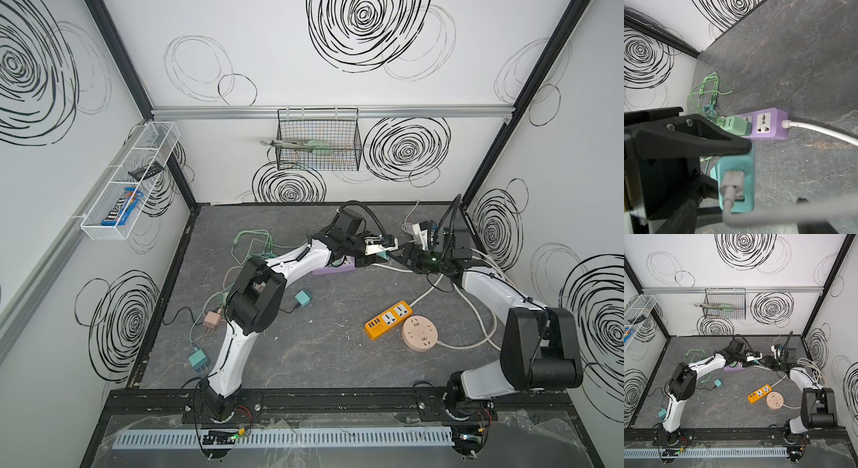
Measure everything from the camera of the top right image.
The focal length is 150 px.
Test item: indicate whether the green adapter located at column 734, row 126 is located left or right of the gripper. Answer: Looks like left.
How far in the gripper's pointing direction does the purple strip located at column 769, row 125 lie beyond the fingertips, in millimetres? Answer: 167 millimetres ahead.
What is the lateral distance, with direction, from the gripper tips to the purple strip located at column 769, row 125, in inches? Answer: From here, 1.8 inches right.
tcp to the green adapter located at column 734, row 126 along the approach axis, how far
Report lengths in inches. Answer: Roughly 6.9 inches ahead of the tips.
